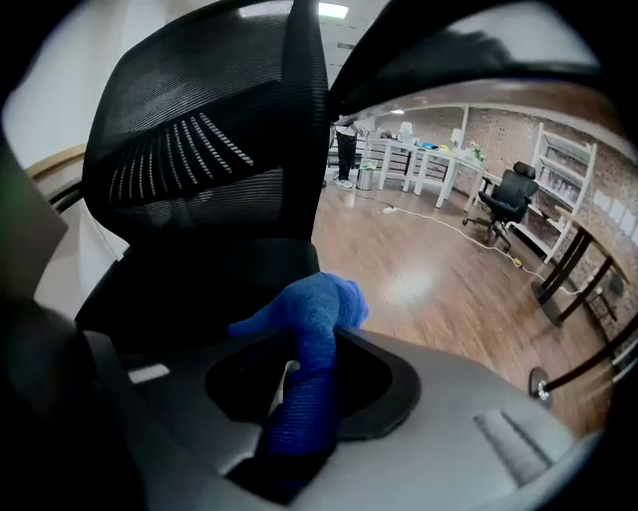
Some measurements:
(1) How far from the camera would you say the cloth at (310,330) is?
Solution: Close to 93 millimeters.
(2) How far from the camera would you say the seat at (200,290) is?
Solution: Close to 190 millimeters.
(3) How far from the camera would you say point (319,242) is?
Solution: Close to 1104 millimeters.
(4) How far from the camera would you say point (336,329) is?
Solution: Close to 93 millimeters.
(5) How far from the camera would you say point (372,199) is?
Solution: Close to 1854 millimeters.
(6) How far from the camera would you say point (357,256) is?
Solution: Close to 985 millimeters.
